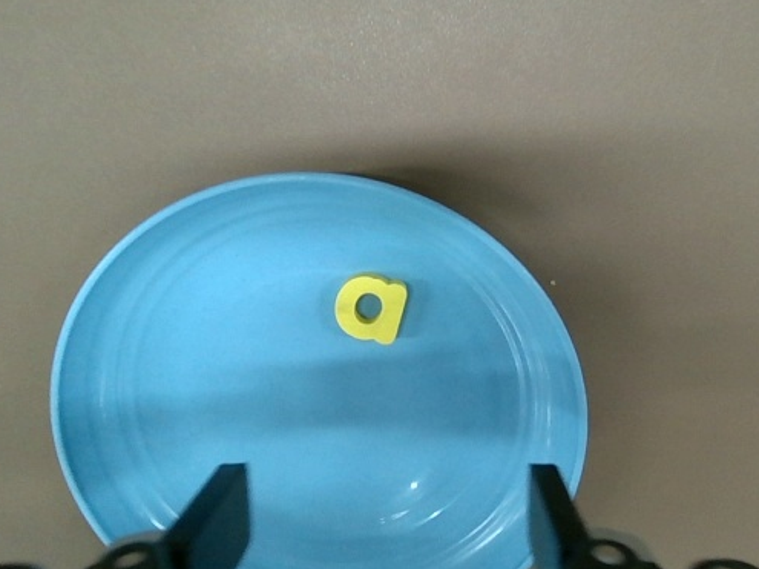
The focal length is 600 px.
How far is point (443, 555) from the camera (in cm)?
24.6
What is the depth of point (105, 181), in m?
0.218
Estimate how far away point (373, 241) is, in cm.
21.7
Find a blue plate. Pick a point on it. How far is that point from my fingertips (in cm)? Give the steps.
Where the fingertips would meet: pixel (389, 485), depth: about 16.4 cm
Blue plate: pixel (204, 353), depth: about 23.2 cm
Ahead = object depth - fingertip depth = 23.2 - 16.4 = 6.8 cm
Right of the fingertips: about -7.6 cm
Down from the fingertips: about -2.6 cm
Total distance = sqrt(ahead^2 + right^2 + down^2) = sqrt(6.8^2 + (-7.6)^2 + (-2.6)^2) = 10.5 cm
